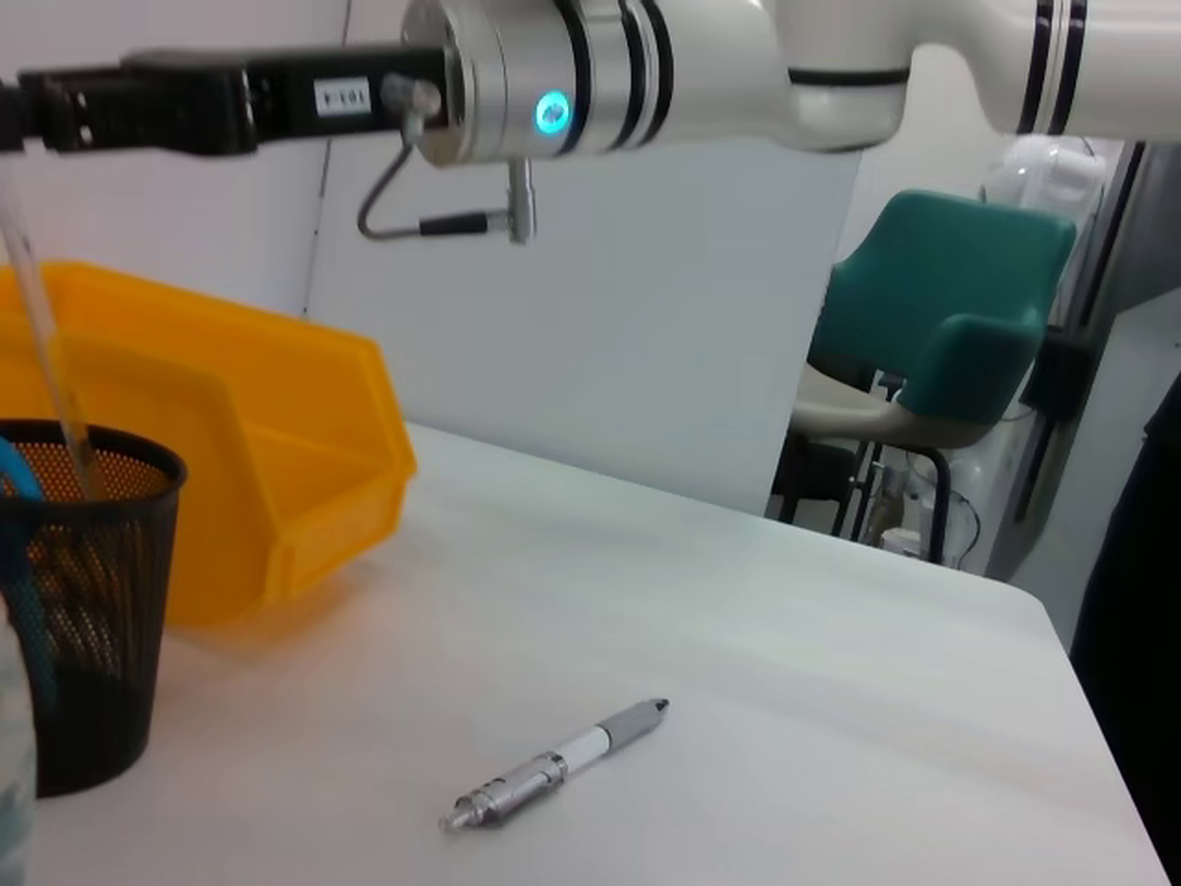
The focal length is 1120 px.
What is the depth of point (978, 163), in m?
2.374
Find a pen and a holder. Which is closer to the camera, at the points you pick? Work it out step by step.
Pen: pixel (556, 765), depth ≈ 43.7 cm
Holder: pixel (83, 611), depth ≈ 35.6 cm
Comparison: 35.6 < 43.7
Closer to the camera: holder
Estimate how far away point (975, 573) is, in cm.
211.1
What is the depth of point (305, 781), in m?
0.406
